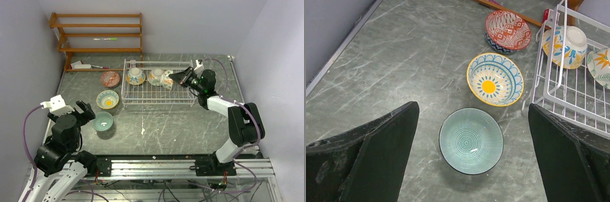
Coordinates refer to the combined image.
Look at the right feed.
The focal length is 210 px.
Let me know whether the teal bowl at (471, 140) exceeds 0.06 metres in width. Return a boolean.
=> true
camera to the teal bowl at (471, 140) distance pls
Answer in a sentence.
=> The camera is separated from the teal bowl at (471, 140) by 0.392 metres.
